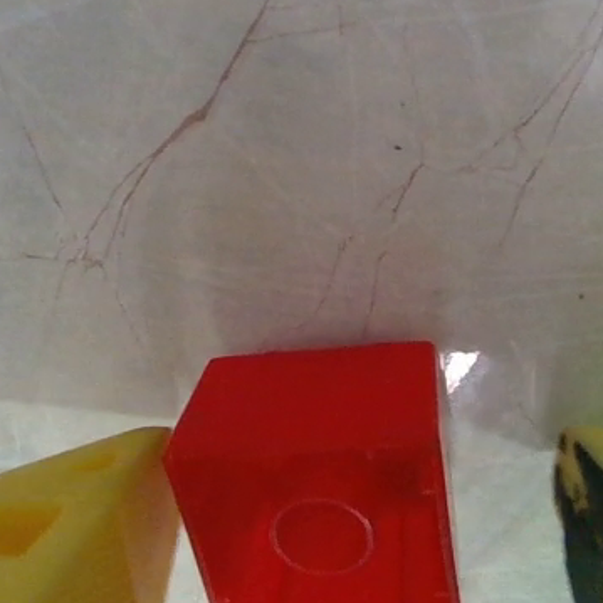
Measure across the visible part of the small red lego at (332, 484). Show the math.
Physical size ~ 3.3 cm
Endpoints: (175, 497), (443, 476)
Size in pixels = sqrt((443 - 175)**2 + (497 - 476)**2) = 269 px
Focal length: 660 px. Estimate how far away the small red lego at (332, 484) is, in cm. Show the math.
Distance from the camera = focal length * physical size / size in pixels = 660 * 3.3 / 269 = 8.1 cm
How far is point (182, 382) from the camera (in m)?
0.10
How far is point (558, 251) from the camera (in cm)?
8.7
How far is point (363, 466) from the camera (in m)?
0.08
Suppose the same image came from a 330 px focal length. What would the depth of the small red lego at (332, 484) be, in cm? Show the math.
Distance from the camera = focal length * physical size / size in pixels = 330 * 3.3 / 269 = 4.0 cm
